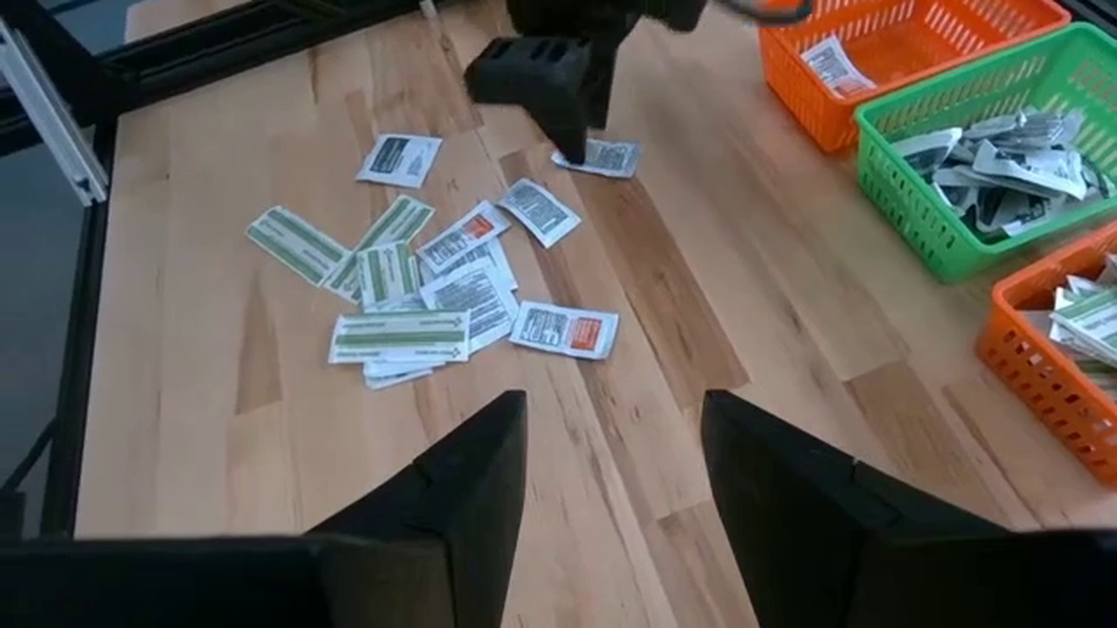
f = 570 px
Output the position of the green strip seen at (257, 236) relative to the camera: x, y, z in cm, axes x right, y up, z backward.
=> (-23.4, 5.9, -42.2)
